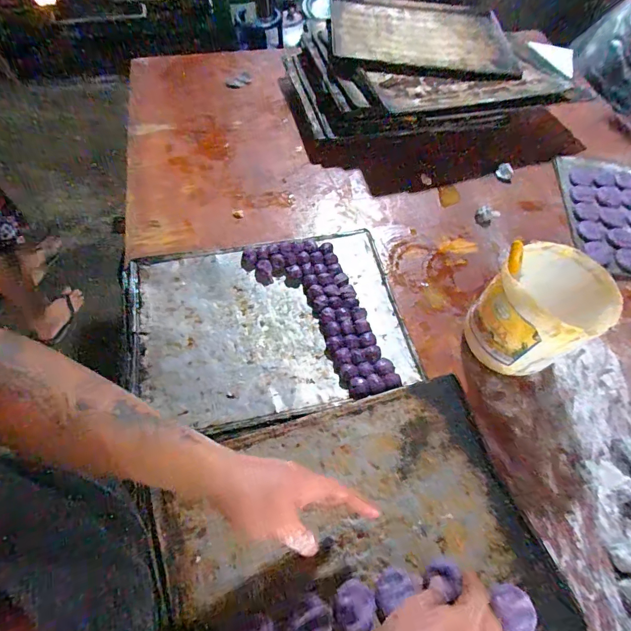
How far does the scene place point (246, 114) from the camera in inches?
36.14

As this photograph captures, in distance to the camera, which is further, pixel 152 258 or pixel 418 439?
pixel 152 258

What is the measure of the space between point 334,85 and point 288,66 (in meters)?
0.182

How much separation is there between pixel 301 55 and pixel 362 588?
1082 mm

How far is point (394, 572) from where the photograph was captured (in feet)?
1.460

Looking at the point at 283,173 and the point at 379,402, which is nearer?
the point at 379,402

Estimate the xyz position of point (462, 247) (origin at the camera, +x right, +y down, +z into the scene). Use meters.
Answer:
(0.290, -0.135, 0.745)

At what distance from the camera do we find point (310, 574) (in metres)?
0.449

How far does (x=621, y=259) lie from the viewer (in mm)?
741

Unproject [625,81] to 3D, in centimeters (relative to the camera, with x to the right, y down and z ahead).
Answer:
(84.9, -64.1, 103.3)

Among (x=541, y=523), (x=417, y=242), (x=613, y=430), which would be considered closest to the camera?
(x=541, y=523)

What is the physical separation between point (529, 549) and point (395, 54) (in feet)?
3.161

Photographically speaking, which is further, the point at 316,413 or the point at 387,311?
the point at 387,311

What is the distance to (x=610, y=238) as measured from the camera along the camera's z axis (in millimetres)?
770

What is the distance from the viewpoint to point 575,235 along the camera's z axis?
775 mm

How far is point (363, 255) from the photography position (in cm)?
71.3

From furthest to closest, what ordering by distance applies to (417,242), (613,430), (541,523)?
1. (417,242)
2. (613,430)
3. (541,523)

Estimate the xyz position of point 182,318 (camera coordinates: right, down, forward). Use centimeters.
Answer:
(-22.0, 0.5, 62.2)

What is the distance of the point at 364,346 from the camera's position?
2.007 feet

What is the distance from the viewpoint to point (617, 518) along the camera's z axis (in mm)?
526

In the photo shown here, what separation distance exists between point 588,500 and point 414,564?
285mm

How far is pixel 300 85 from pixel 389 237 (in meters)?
0.469

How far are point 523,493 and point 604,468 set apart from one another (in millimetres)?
152
